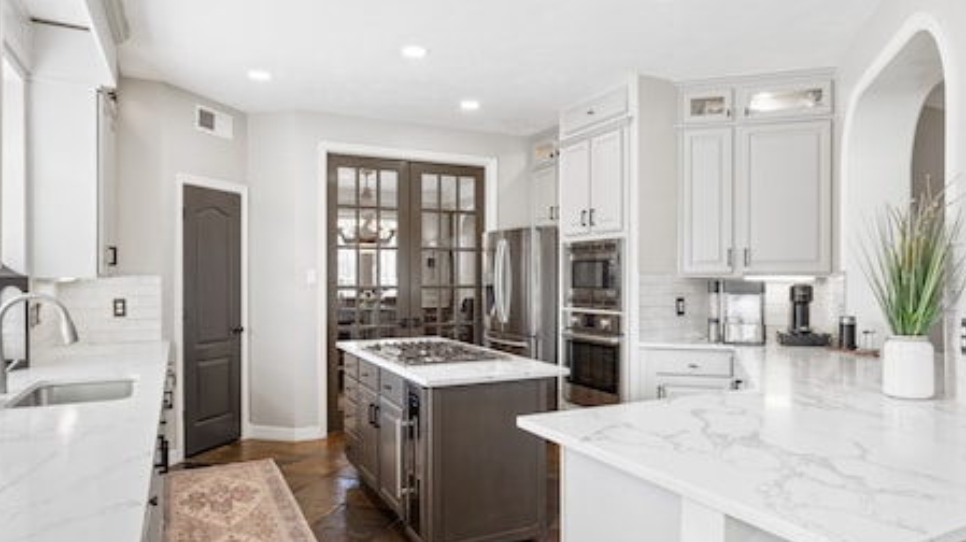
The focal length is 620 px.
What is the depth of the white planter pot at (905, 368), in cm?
187.2
